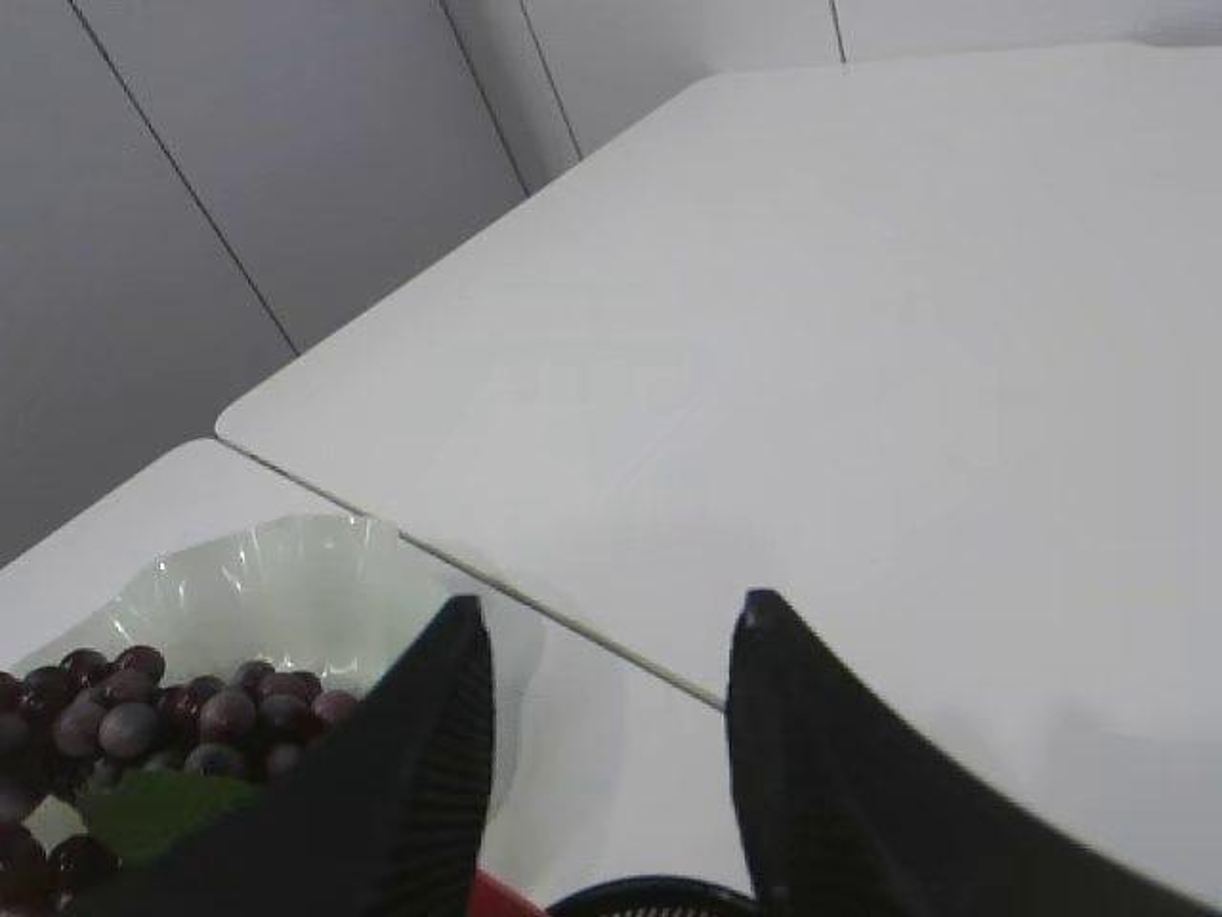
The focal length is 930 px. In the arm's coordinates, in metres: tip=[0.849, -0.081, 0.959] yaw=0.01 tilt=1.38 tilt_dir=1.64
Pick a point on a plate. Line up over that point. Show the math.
Plate: at (289, 583)
Going straight down, the gripper lands: below the picture
Error right in the picture: about -0.194 m
Error up in the picture: about 0.222 m
Picture right, in the arm's axes = (cos(yaw), sin(yaw)) = (cos(0.01), sin(0.01)) = (1.000, 0.010)
Picture up, in the arm's axes = (-sin(yaw), cos(yaw)) = (-0.010, 1.000)
Move = error right * picture right + error up * picture up = -0.194 * (1.000, 0.010) + 0.222 * (-0.010, 1.000) = (-0.196, 0.220) m
Target = tip + move = (0.849, -0.081) + (-0.196, 0.220) = (0.653, 0.139) m
Distance to move = sqrt((-0.196)^2 + 0.220^2) = 0.295 m
Already lined up (within 0.02 m)? 0.295 >= 0.02, so no
